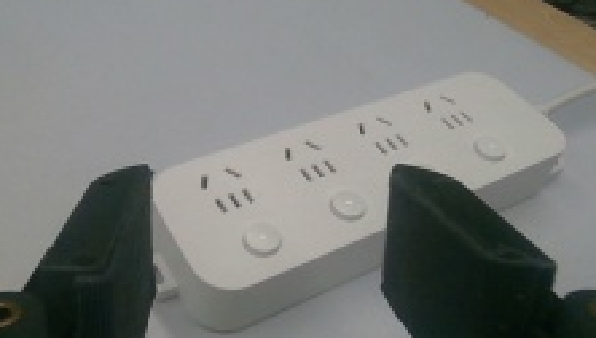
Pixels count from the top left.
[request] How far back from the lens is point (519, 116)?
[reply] 31.5 centimetres.
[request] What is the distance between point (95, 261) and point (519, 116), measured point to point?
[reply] 28.2 centimetres.
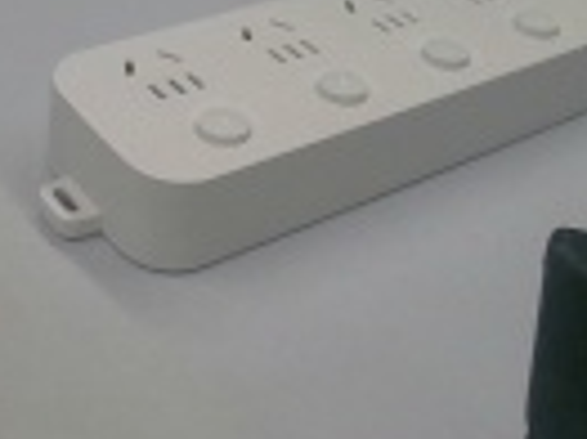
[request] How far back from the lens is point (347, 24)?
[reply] 31.2 centimetres.
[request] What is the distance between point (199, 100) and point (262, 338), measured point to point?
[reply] 6.8 centimetres.
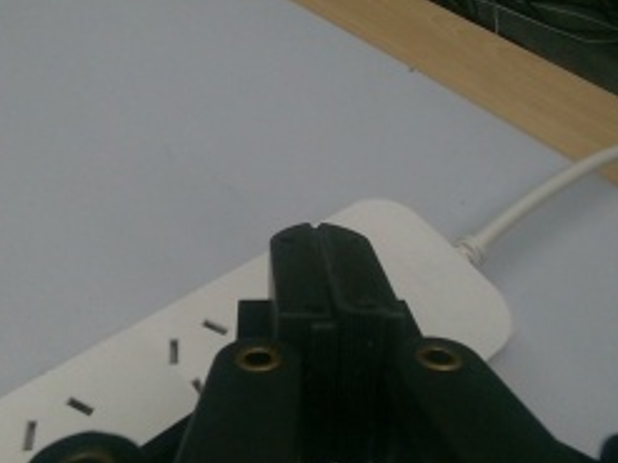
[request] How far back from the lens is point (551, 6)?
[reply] 180.2 centimetres.
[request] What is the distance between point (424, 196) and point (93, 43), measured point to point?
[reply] 19.1 centimetres.
